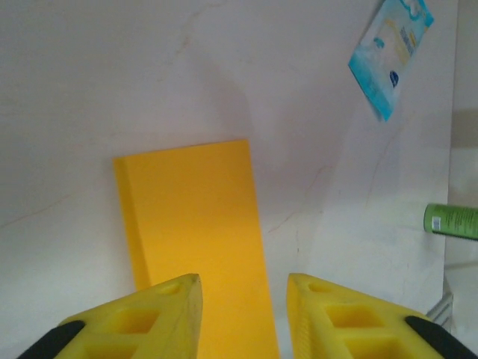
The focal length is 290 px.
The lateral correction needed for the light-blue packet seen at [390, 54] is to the right.
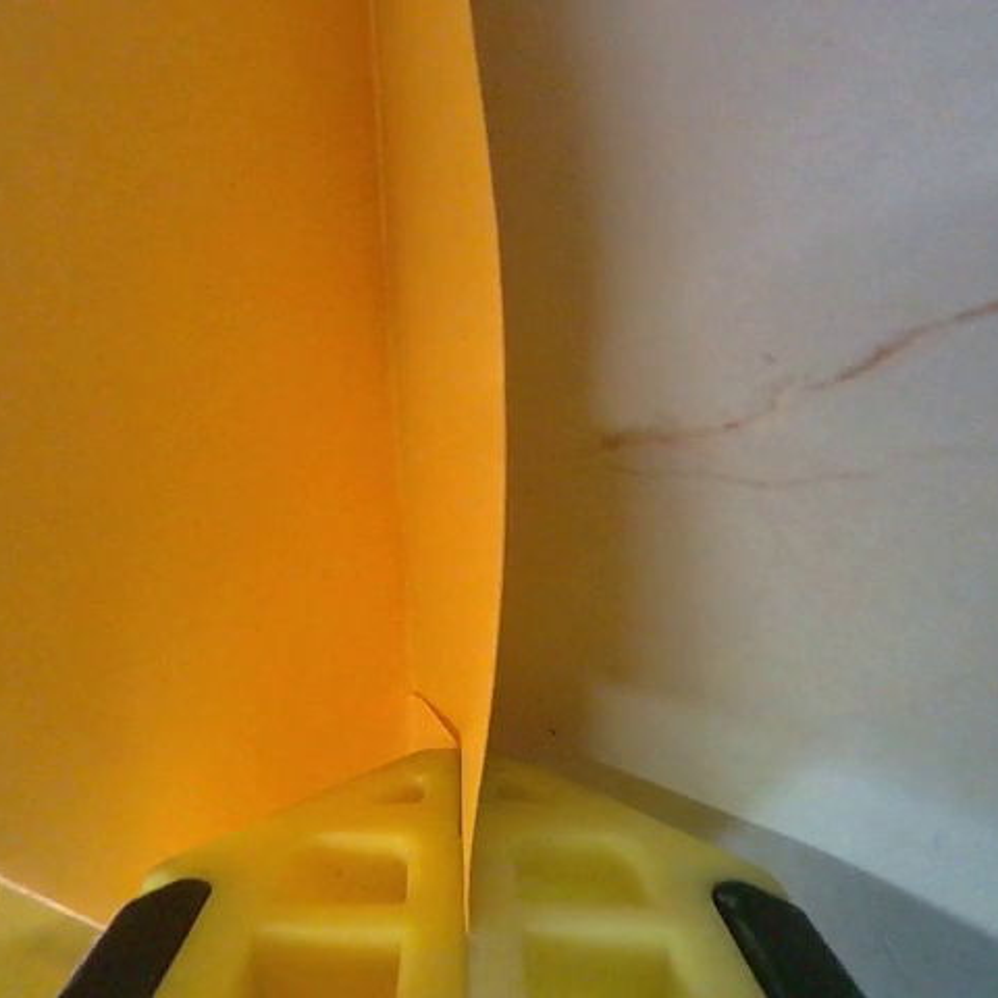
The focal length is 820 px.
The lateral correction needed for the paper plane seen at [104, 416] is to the left.
